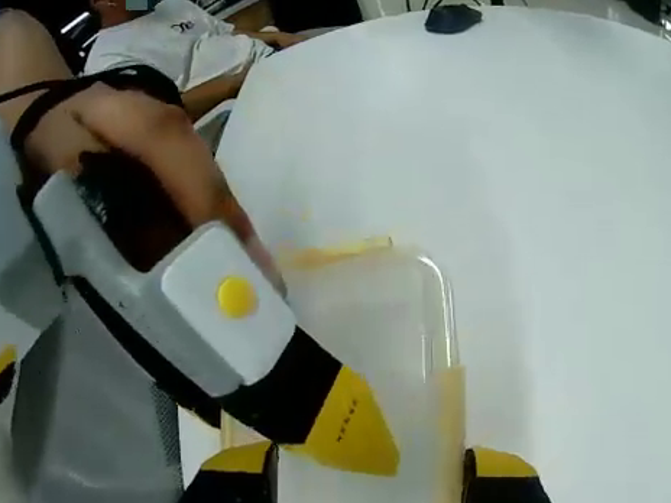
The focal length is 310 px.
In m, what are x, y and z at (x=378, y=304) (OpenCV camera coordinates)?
(0.029, 0.036, 0.205)

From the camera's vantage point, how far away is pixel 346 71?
357 millimetres

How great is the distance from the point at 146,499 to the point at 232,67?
863mm

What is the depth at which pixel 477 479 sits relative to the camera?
0.062 metres

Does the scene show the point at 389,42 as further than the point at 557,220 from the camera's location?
Yes

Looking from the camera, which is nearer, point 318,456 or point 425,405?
point 318,456

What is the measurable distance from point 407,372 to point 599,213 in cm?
19.3

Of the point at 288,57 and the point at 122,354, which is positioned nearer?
the point at 122,354

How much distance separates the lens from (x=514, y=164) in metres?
0.213

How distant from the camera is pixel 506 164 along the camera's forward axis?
0.215 meters

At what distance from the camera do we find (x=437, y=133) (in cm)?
25.3

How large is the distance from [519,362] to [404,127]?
0.224 meters

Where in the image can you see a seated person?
(191,33)

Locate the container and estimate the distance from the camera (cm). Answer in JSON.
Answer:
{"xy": [385, 328], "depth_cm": 19.6}

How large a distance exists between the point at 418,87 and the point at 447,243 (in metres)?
0.198

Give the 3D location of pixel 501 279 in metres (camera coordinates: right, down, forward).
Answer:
(0.109, 0.016, 0.180)

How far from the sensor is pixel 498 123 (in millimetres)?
236

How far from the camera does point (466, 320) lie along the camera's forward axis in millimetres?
178

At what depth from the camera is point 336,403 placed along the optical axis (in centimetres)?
7.4
